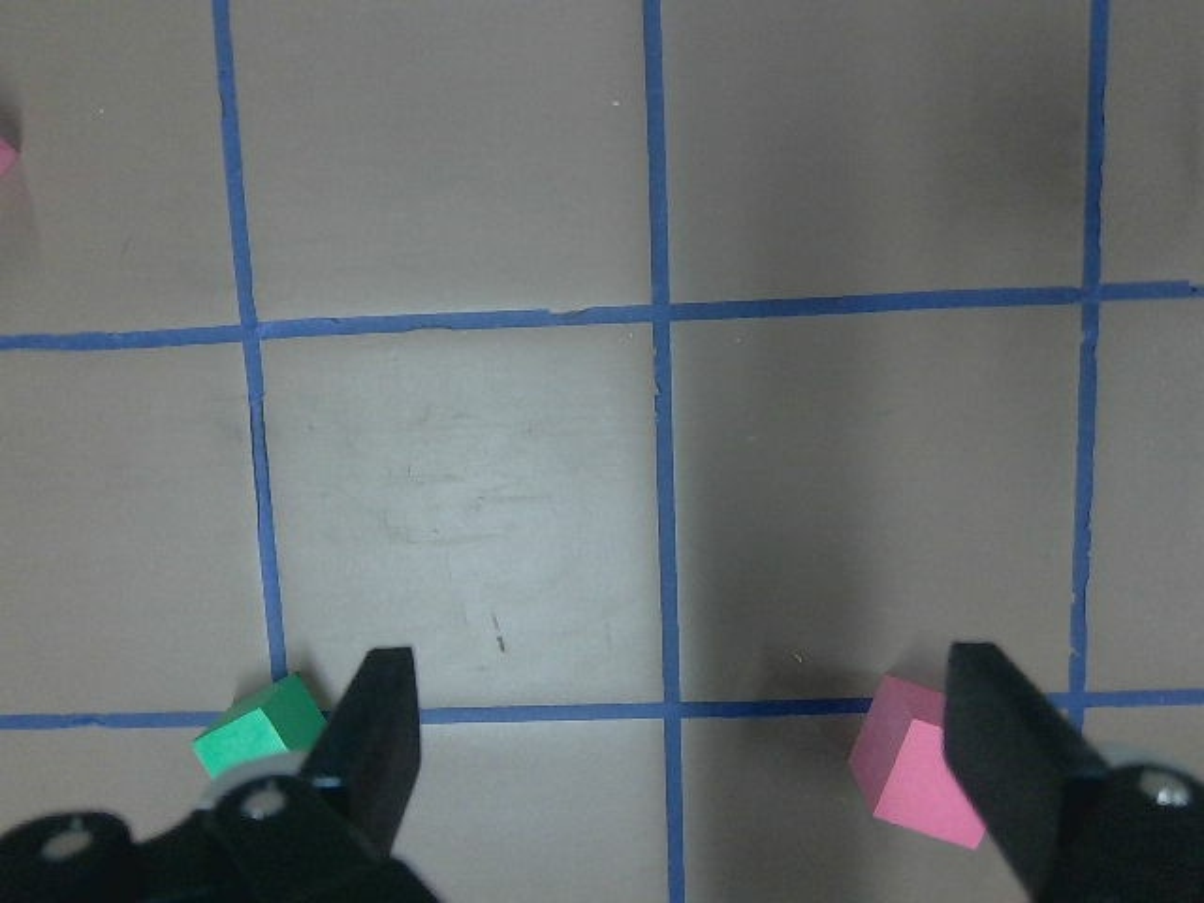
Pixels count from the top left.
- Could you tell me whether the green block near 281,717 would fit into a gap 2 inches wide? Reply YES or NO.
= YES.
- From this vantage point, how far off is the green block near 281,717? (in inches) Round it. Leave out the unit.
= 20
